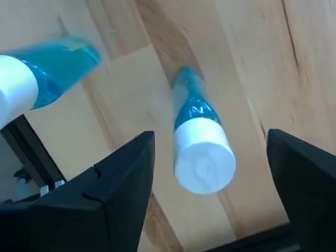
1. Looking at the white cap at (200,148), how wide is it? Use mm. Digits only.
20
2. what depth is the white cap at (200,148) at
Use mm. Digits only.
93
